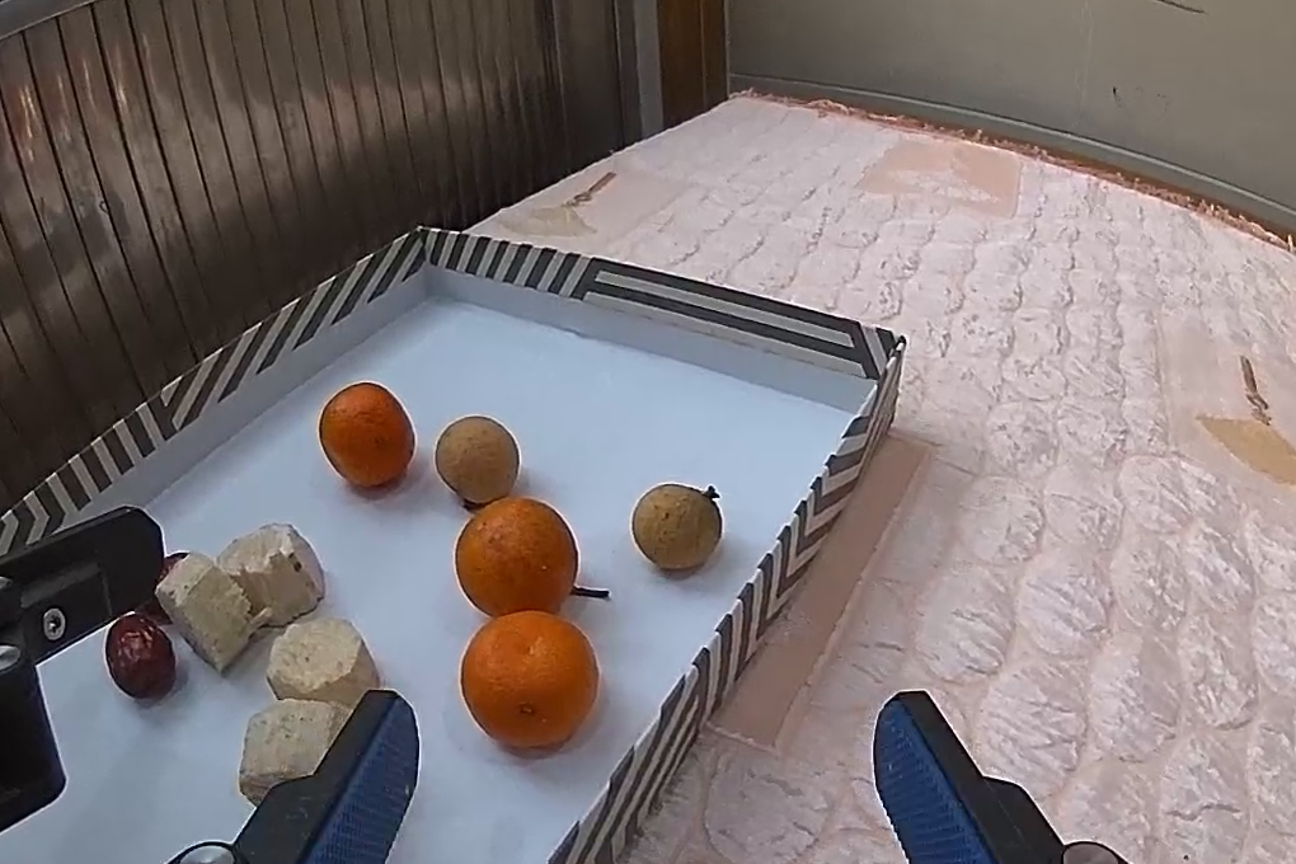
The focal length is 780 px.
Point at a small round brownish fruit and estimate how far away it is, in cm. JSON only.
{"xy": [674, 526], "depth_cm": 20.7}
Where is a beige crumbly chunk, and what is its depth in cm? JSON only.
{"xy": [320, 658], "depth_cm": 18.4}
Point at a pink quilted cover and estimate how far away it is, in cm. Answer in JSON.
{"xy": [1273, 613], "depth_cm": 19.1}
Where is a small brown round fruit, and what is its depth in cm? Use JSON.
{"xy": [136, 647], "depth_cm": 18.5}
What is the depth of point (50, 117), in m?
0.29
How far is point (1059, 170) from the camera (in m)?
0.48
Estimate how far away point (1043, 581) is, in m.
0.21
